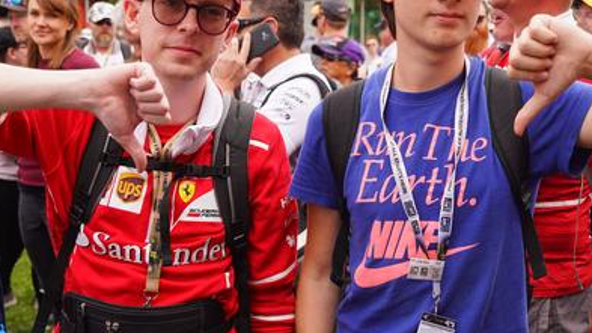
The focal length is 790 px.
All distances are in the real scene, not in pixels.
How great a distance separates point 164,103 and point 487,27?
541 centimetres

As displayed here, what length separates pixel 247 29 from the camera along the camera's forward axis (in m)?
4.07

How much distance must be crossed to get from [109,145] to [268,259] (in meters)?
0.56

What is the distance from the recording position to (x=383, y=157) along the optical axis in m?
2.03

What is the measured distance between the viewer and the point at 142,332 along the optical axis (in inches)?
83.4

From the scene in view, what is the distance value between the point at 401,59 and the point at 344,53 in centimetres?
389

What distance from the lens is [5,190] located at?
558 centimetres

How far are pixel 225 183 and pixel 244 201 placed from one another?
0.07 m

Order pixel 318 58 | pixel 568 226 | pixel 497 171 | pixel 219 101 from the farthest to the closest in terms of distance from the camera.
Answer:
pixel 318 58 > pixel 568 226 > pixel 219 101 > pixel 497 171

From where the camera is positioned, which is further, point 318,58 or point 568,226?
point 318,58

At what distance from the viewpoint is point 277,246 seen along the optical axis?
2.32 metres

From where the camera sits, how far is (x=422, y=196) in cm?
198

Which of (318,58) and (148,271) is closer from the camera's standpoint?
(148,271)

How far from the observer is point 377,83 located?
7.20 feet

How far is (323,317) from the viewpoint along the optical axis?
2.29m

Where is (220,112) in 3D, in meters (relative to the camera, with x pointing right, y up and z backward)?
(-0.21, 0.15, -2.25)

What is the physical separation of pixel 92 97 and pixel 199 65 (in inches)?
17.1

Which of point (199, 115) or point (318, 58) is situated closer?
point (199, 115)

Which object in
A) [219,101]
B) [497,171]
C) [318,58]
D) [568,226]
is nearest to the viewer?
[497,171]

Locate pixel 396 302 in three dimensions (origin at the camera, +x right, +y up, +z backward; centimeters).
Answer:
(26, -34, -201)

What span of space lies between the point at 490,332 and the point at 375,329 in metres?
0.29

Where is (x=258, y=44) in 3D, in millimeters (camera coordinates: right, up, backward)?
(-188, 610, -3958)

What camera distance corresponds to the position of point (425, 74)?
80.8 inches
